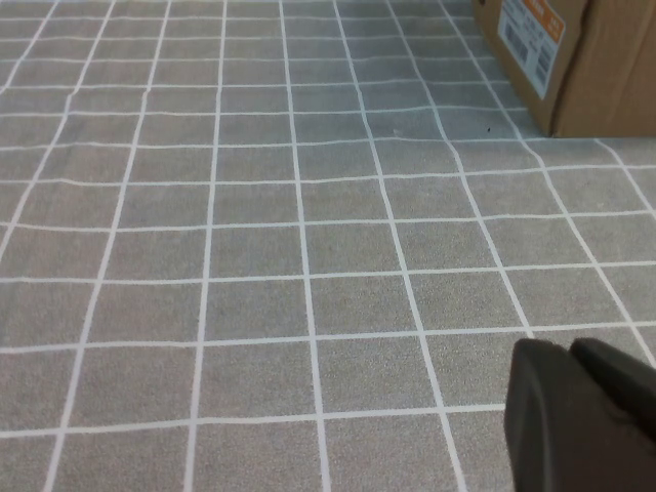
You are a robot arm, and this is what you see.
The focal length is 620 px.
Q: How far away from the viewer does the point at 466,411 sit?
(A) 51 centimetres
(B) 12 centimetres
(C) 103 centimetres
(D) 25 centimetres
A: (D)
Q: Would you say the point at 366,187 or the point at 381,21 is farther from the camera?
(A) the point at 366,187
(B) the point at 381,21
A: (B)
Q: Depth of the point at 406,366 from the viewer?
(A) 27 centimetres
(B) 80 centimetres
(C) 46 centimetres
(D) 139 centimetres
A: (A)
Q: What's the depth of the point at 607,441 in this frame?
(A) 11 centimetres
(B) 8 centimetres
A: (B)
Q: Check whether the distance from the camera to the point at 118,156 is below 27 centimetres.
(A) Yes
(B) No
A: (B)
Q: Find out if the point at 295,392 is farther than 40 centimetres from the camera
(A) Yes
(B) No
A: (B)
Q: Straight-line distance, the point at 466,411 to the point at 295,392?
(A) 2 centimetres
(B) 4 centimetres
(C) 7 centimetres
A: (C)
